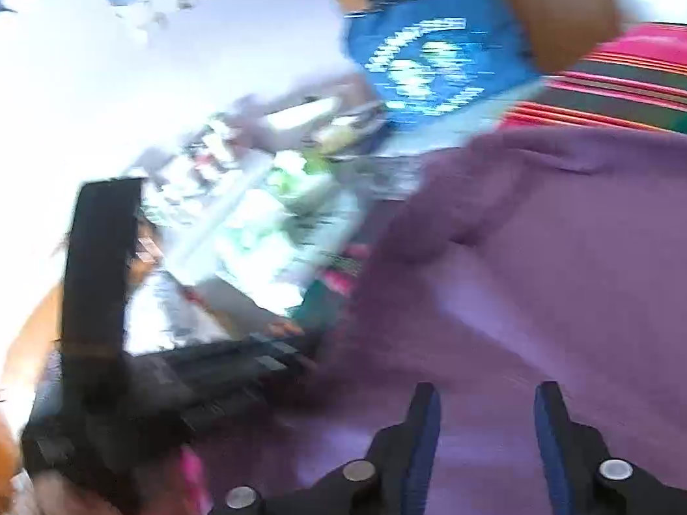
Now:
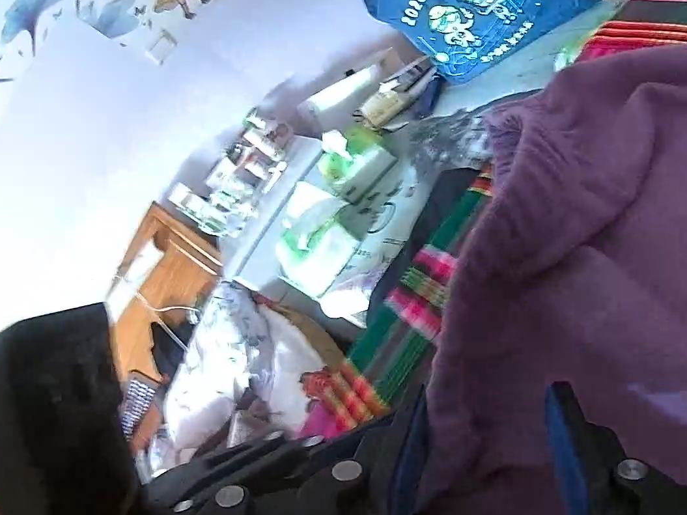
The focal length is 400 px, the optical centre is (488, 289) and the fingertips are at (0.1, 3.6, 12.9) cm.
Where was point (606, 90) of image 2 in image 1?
[495, 151]
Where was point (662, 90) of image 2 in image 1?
[531, 155]
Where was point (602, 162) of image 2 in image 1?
[478, 195]
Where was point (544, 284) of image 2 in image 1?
[424, 259]
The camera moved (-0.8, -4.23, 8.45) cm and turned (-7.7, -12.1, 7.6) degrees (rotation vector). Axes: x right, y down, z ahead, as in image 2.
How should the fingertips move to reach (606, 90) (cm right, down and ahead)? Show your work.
Match in image 1: (495, 151)
Lens distortion: too large to triangulate
Estimated depth: about 15.5 cm
Right of the camera: about 5.2 cm
Down from the camera: about -8.8 cm
From the fingertips = (right, down, depth) - fingertips = (5.2, -8.8, 15.5) - (0.1, 3.6, 12.9) = (5.1, -12.4, 2.6) cm
Would closing now pinch that exact spot? no
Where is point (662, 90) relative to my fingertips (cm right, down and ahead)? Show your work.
Match in image 1: (531, 155)
Lens distortion: too large to triangulate
Estimated depth: about 14.4 cm
Right of the camera: about 7.5 cm
Down from the camera: about -8.5 cm
From the fingertips = (right, down, depth) - fingertips = (7.5, -8.5, 14.4) - (0.1, 3.6, 12.9) = (7.4, -12.1, 1.5) cm
Would closing now pinch that exact spot? no
